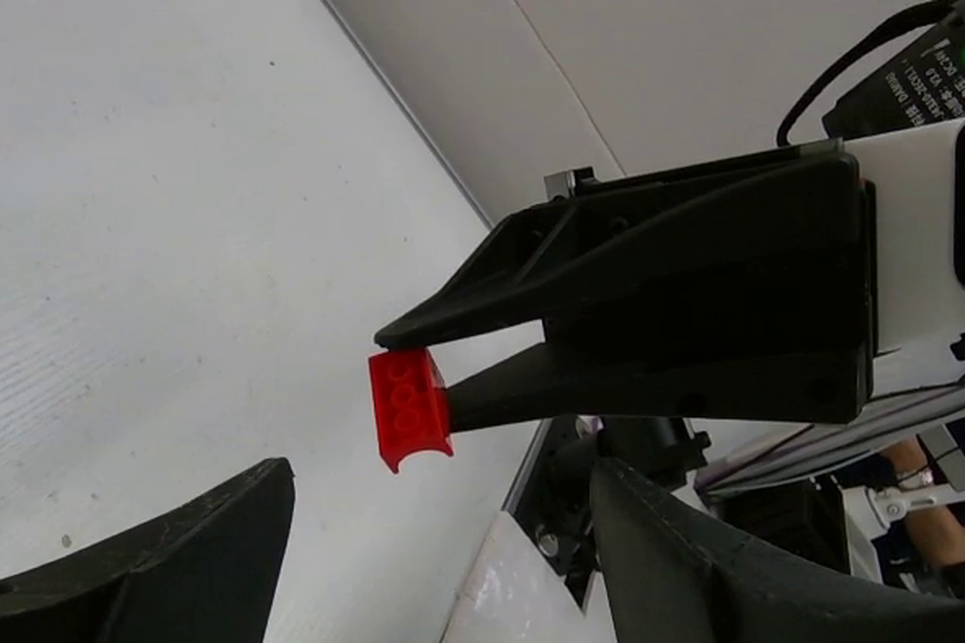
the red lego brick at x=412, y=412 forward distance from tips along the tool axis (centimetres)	1.4
